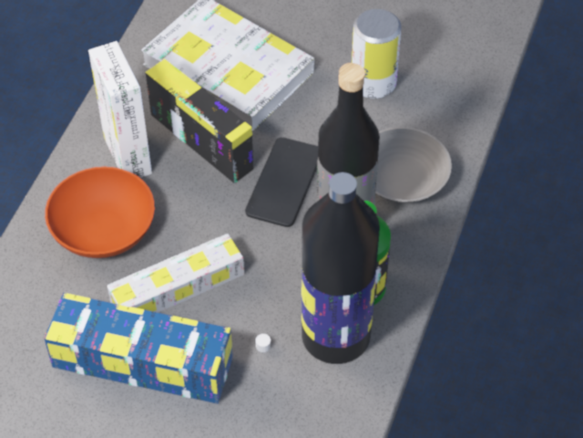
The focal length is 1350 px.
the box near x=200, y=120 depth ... 6 feet
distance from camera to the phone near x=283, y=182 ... 6 feet
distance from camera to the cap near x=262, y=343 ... 6 feet
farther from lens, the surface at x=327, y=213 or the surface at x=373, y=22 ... the surface at x=373, y=22
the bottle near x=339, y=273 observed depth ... 5 feet
